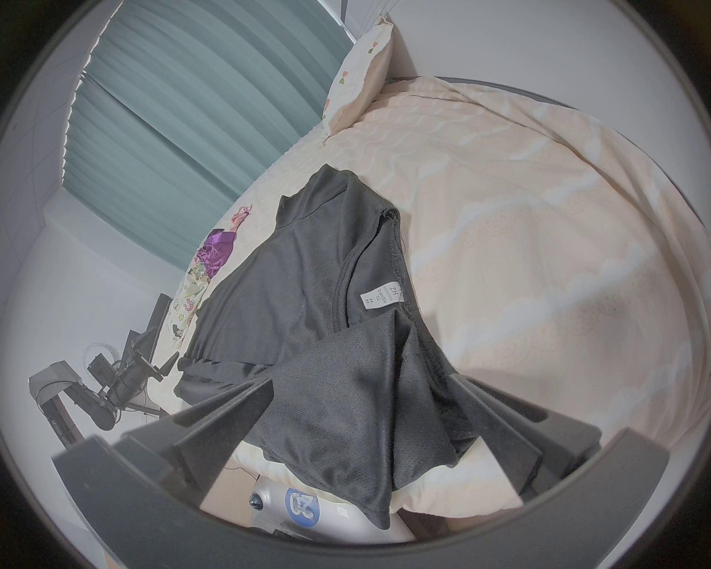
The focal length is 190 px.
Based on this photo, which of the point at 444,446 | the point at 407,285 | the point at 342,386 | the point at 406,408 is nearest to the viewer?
the point at 444,446

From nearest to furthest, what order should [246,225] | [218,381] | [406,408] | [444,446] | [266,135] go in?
[444,446] → [406,408] → [218,381] → [246,225] → [266,135]

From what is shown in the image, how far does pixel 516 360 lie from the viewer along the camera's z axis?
8.2 cm

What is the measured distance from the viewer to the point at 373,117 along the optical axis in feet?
1.363

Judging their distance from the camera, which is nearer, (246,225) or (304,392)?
(304,392)

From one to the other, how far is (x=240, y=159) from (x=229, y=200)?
45.3 cm

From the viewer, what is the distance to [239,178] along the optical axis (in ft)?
4.710

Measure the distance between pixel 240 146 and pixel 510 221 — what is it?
1861mm

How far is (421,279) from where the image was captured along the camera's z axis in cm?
14.1

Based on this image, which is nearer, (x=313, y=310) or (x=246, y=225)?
(x=313, y=310)

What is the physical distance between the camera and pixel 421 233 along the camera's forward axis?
0.156 meters

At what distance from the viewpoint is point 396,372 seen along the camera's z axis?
10.6cm

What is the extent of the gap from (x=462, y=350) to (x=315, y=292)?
0.138 meters

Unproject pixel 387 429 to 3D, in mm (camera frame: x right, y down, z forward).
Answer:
(18, 78, 88)

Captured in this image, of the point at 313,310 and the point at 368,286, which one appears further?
the point at 313,310

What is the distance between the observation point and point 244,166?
135.6 cm

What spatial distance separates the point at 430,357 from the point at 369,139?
0.405 m

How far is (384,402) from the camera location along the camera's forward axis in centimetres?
9.7

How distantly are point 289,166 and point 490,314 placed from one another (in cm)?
79.3

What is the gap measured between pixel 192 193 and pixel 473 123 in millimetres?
2226

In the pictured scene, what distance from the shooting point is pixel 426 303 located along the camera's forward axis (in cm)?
13.0

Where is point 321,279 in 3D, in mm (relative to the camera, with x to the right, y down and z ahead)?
(-33, -5, 193)

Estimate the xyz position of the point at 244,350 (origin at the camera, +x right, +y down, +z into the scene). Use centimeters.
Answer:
(-15.4, 9.2, 23.9)
